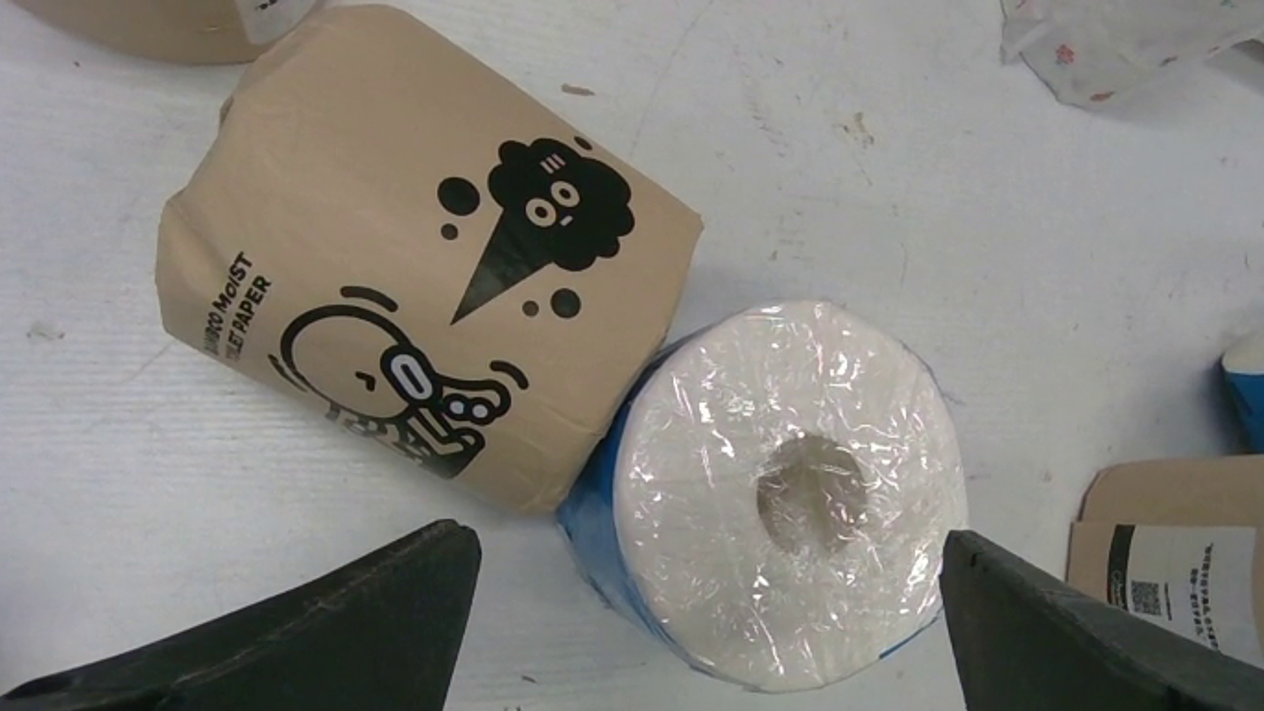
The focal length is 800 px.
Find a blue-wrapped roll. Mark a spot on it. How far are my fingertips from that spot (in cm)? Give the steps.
Where the fingertips would meet: at (704, 544), depth ≈ 14.9 cm
Blue-wrapped roll: at (785, 490), depth ≈ 22.1 cm
Forward = object depth − fingertip depth = 22.1 − 14.9 = 7.2 cm
Right of the fingertips ≈ 2.0 cm
Down from the fingertips ≈ -0.7 cm
Total distance = √(forward² + right² + down²) = √(7.2² + 2.0² + (-0.7)²) = 7.5 cm
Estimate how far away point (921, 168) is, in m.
0.368
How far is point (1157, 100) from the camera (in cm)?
42.7
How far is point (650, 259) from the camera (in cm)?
22.1
